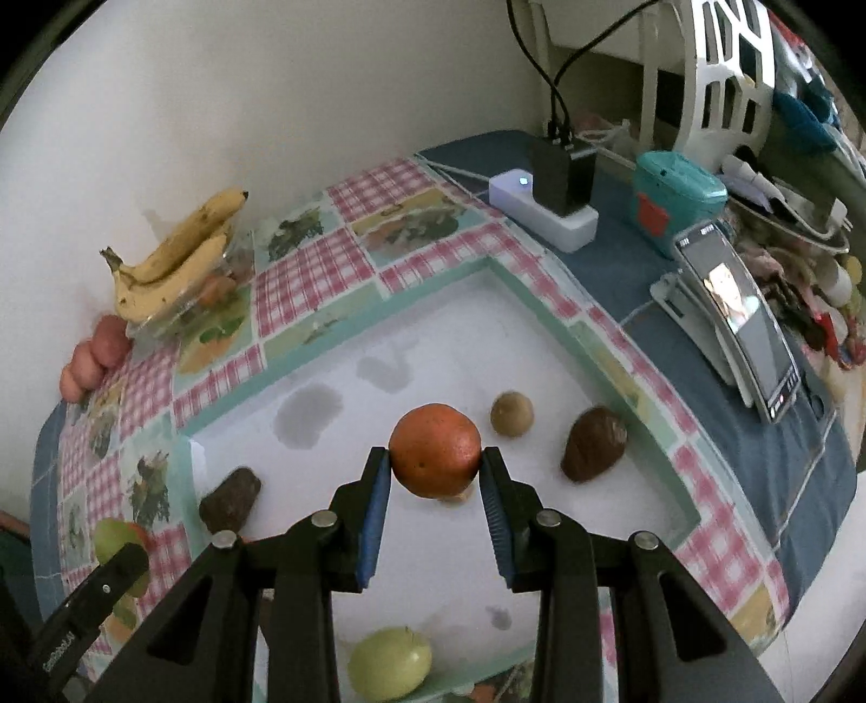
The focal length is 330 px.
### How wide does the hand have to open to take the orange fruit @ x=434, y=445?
0.031 m

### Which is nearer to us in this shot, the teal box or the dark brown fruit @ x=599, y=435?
The dark brown fruit

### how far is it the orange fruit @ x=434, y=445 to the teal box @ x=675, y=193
0.287 m

